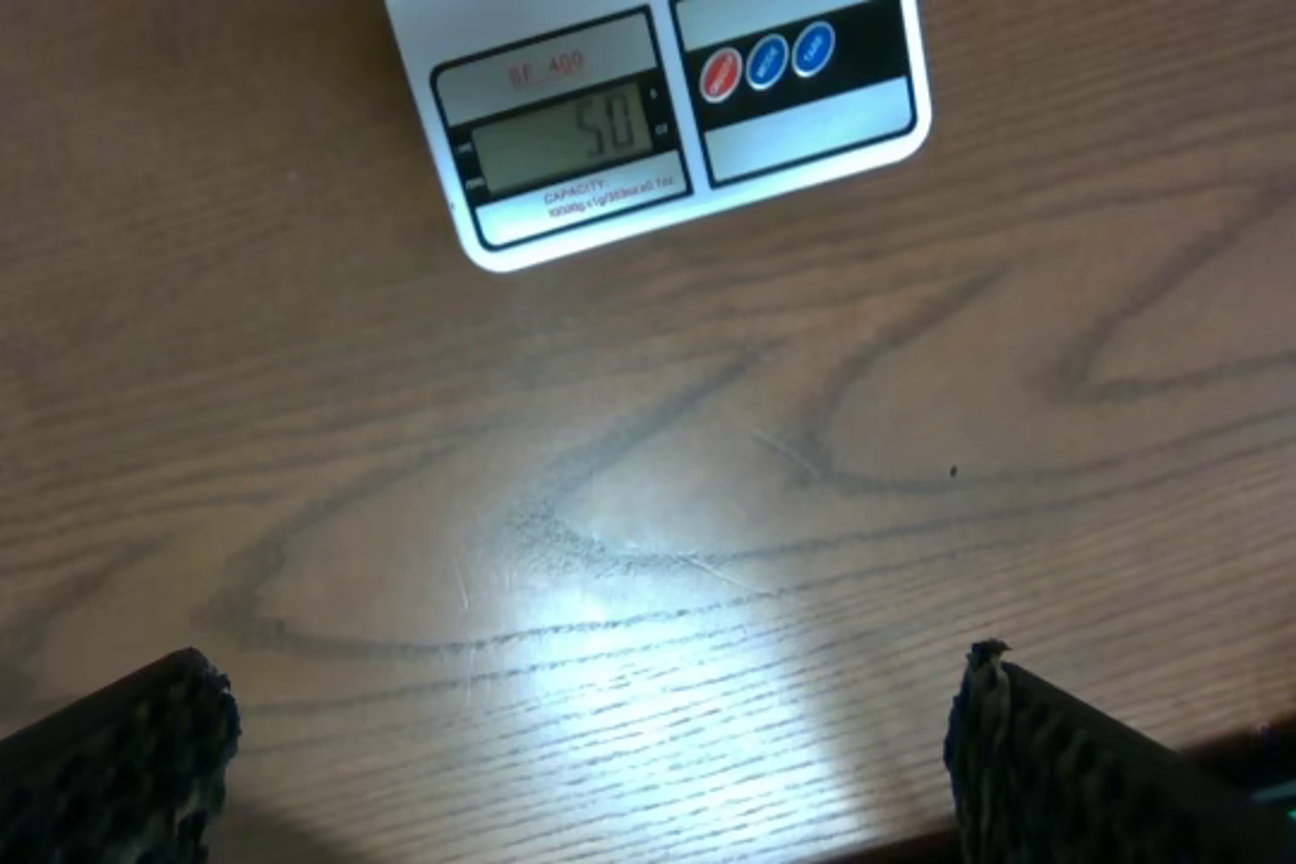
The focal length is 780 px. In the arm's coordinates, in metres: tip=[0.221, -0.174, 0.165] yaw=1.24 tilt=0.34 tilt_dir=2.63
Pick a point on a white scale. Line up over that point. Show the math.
White scale: at (627, 118)
Going straight down, the gripper lands at: (565, 467)
Error right in the picture ≈ 0.018 m
Error up in the picture ≈ 0.111 m
Picture right, in the arm's axes = (cos(yaw), sin(yaw)) = (cos(1.24), sin(1.24)) = (0.325, 0.946)
Picture up, in the arm's axes = (-sin(yaw), cos(yaw)) = (-0.946, 0.325)
Move = error right × picture right + error up × picture up = 0.018 × (0.325, 0.946) + 0.111 × (-0.946, 0.325) = (-0.099, 0.053) m
Target = tip + move = (0.221, -0.174) + (-0.099, 0.053) = (0.122, -0.121) m
Distance to move = √((-0.099)² + 0.053²) = 0.112 m
Lined up already (within 0.02 m)? 0.112 ≥ 0.02, so no
